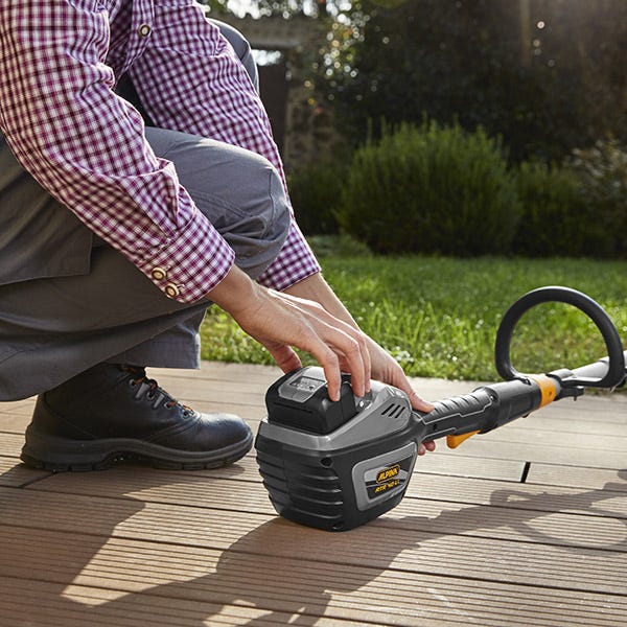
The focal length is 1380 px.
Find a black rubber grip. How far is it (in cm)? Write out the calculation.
Location: (482, 409)
Endpoints: (424, 426), (540, 391)
Size in the image = sqrt((540 - 424)**2 + (426 - 391)**2) = 121 px
Physical size ~ 16.6 cm
Depth = focal length * physical size / size in the image = 1380 * 16.6 / 121 = 189.3 cm
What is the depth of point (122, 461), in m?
1.978
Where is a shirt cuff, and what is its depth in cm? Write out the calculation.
Location: (190, 261)
Endpoints: (157, 286), (222, 237)
Size in the image = sqrt((222 - 157)**2 + (286 - 237)**2) = 81 px
Physical size ~ 9.5 cm
Depth = focal length * physical size / size in the image = 1380 * 9.5 / 81 = 161.9 cm
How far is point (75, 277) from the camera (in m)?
1.721
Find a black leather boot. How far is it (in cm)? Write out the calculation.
Location: (128, 426)
Endpoints: (33, 418), (251, 435)
Size in the image = sqrt((251 - 33)**2 + (435 - 418)**2) = 219 px
Physical size ~ 30.5 cm
Depth = focal length * physical size / size in the image = 1380 * 30.5 / 219 = 192.2 cm
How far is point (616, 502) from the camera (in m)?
1.874
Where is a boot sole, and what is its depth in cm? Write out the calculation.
Location: (120, 453)
Endpoints: (22, 453), (244, 455)
Size in the image = sqrt((244 - 22)**2 + (455 - 453)**2) = 222 px
Physical size ~ 31.0 cm
Depth = focal length * physical size / size in the image = 1380 * 31.0 / 222 = 192.7 cm
